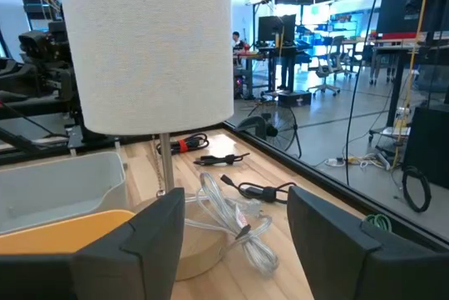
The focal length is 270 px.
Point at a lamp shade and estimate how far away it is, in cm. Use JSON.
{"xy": [151, 49], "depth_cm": 21.0}
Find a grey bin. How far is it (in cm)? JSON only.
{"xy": [17, 199], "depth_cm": 41.9}
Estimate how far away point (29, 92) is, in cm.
50.5
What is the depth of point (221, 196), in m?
0.331
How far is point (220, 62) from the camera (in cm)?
23.8
